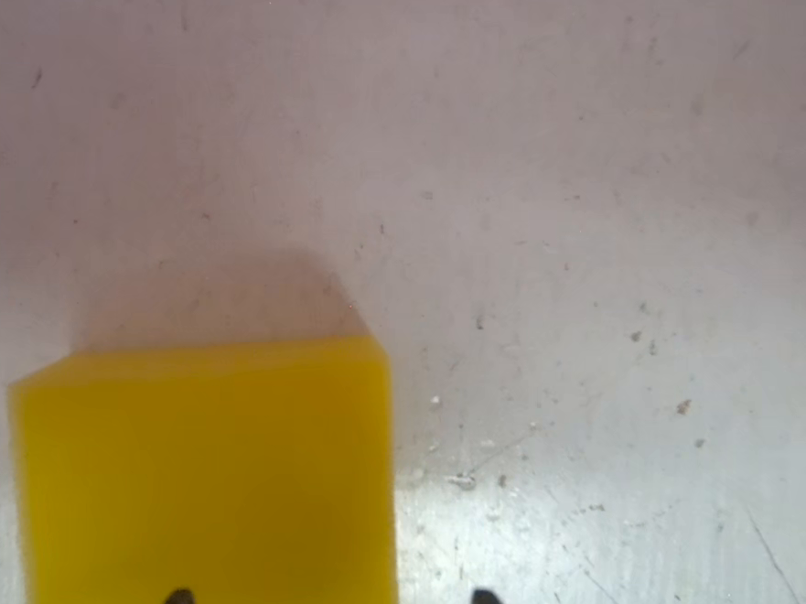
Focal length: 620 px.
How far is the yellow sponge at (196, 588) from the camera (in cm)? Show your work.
Real span ~ 6.9 cm
Edges: (28, 600), (396, 575)
Apparent span = sqrt((396 - 28)**2 + (600 - 575)**2) = 369 px
Depth = focal length * real span / apparent span = 620 * 6.9 / 369 = 11.6 cm
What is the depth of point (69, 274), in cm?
13.8
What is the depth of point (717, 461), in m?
0.15
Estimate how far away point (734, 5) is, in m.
0.14
